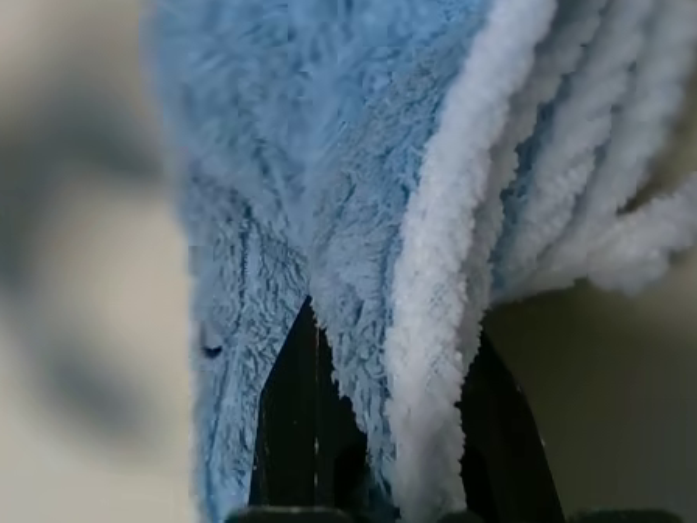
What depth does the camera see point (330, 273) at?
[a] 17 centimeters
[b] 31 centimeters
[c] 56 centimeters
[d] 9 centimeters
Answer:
d
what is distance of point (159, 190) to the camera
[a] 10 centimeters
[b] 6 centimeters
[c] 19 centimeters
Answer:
c
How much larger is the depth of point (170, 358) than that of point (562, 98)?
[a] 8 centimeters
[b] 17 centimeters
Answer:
a
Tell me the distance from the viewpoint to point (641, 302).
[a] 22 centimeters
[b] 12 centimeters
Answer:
b
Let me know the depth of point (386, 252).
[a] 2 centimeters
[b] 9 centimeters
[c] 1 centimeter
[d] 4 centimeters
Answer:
b
